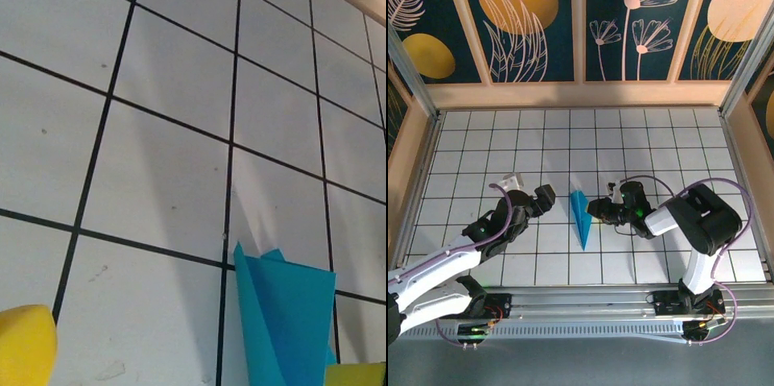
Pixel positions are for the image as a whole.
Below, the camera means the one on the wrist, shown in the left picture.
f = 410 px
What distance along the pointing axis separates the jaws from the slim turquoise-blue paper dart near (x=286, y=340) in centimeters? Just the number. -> 10.9
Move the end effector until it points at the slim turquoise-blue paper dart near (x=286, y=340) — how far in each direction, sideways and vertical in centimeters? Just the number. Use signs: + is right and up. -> [+3.1, -12.7]
